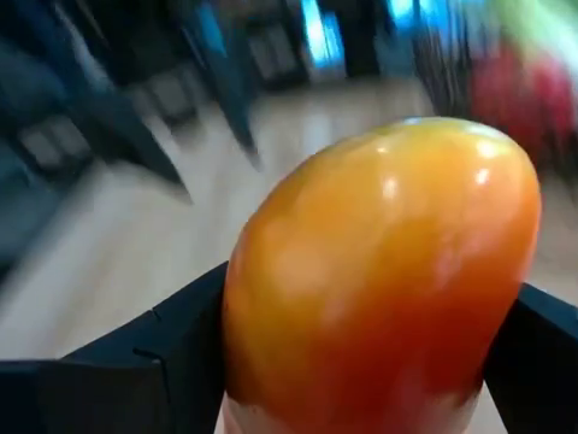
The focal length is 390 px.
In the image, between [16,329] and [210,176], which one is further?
[210,176]

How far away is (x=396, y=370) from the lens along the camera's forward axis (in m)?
0.066

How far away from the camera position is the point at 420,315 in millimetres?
63

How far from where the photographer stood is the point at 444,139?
67mm

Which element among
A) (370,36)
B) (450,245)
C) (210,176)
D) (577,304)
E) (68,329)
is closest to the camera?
(450,245)

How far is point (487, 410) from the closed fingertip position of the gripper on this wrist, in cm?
16.1

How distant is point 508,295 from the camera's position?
0.069 m

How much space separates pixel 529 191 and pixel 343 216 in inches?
1.31

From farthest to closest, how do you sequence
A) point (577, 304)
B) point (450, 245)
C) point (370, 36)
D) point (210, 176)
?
point (370, 36) → point (210, 176) → point (577, 304) → point (450, 245)

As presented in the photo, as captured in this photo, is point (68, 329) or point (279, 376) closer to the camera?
point (279, 376)

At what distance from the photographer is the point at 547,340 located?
0.066 meters

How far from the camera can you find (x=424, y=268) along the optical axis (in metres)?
0.061

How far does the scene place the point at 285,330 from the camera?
0.068 metres

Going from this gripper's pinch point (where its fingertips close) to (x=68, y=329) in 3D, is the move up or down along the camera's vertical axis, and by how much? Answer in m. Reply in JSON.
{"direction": "down", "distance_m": 0.067}

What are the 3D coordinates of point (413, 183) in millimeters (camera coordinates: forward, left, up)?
(63, -20, 5)

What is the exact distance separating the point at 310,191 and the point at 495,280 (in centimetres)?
3.6

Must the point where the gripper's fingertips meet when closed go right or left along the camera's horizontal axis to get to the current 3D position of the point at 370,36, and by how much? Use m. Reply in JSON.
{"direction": "right", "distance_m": 0.093}

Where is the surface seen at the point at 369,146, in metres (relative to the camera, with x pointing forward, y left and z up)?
(0.071, -0.015, 0.013)

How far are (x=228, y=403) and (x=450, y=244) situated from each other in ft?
0.199

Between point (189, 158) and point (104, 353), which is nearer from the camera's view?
point (104, 353)

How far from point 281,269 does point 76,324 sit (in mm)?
309

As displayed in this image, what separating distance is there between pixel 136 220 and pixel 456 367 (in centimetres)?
39.8

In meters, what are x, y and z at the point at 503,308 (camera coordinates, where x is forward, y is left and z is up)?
(0.070, -0.040, -0.017)

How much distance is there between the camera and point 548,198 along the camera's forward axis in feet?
1.031

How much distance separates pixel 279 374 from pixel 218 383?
0.065ft

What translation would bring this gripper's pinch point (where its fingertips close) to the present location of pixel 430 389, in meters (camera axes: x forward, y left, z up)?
(-0.038, -0.005, -0.012)

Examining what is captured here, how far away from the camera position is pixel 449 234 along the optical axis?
0.061 m
